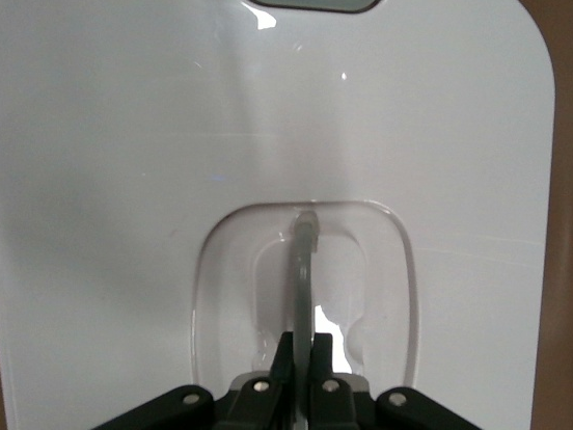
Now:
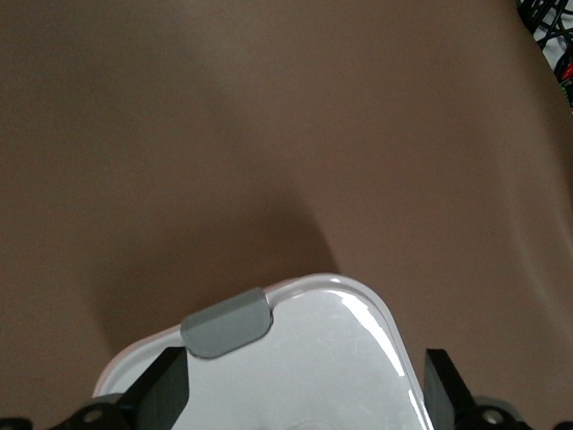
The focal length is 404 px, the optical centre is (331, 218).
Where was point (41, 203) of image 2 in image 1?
out of view
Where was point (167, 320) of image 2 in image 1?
hidden
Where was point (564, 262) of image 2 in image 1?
[555, 246]
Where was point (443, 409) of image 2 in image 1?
on the gripper
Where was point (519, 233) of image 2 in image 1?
hidden
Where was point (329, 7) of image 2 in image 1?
out of view
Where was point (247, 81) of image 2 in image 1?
out of view
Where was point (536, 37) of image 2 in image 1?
out of view
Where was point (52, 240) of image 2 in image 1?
out of view
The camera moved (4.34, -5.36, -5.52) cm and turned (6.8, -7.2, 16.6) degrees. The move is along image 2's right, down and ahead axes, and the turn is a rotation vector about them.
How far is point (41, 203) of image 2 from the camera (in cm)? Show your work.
Match in image 1: out of view, so can't triangulate
Depth by eye: about 41.6 cm
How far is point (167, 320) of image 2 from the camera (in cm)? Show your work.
Match in image 1: hidden, so can't triangulate
Depth by eye: about 44.0 cm
